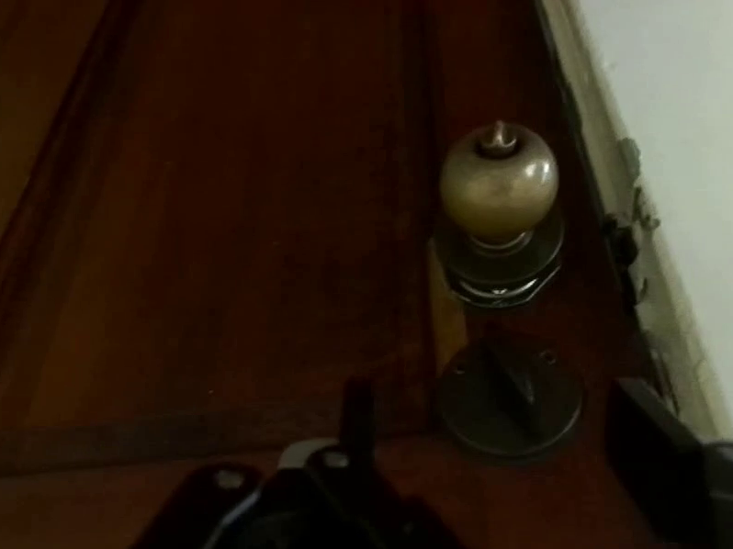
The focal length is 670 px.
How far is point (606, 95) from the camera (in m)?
0.370
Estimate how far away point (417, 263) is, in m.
0.390
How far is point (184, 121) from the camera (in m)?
0.516
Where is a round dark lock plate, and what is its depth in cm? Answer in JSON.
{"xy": [510, 397], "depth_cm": 29.4}
